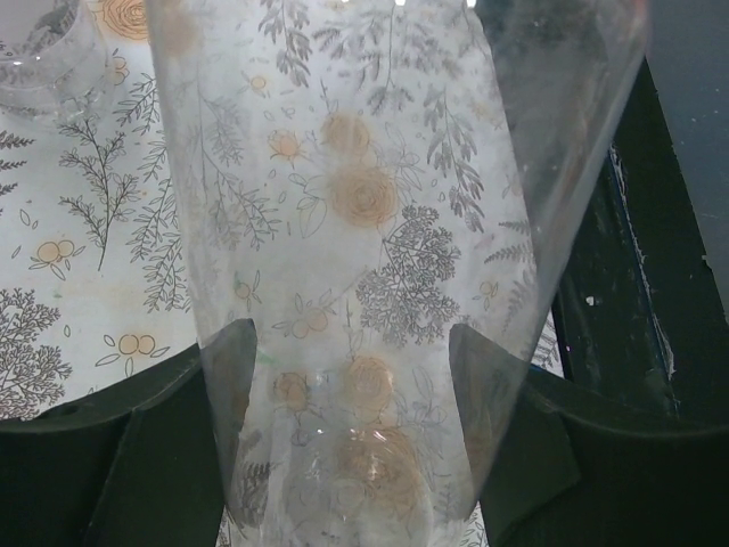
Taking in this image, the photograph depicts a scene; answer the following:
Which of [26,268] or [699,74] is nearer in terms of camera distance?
[26,268]

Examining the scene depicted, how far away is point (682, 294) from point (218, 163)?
0.302m

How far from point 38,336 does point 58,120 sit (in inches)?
4.56

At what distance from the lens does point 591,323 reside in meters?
0.269

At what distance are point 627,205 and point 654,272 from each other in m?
0.048

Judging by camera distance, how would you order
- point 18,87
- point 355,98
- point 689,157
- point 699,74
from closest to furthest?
point 18,87 < point 355,98 < point 689,157 < point 699,74

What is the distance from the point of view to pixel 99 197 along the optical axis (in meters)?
0.229

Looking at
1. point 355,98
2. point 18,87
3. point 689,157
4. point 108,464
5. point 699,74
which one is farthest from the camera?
point 699,74

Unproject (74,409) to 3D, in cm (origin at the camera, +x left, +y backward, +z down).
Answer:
(4.9, -7.8, 2.3)

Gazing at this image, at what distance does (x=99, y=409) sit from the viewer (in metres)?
0.078

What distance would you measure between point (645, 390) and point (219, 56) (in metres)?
0.323

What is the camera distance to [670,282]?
0.938ft

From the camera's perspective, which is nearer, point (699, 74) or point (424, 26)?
point (424, 26)

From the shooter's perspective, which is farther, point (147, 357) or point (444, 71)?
point (444, 71)

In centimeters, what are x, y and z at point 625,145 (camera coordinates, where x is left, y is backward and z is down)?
(-19.0, -31.0, -9.3)

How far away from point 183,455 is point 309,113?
0.222 metres

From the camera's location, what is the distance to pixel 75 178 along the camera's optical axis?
22.9 centimetres

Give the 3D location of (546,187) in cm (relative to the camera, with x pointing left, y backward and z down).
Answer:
(-12.2, -28.4, -5.8)

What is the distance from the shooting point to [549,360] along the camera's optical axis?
25.3cm

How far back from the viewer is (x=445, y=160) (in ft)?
0.907

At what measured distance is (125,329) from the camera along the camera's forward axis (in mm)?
215

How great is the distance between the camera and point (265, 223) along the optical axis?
0.253 m
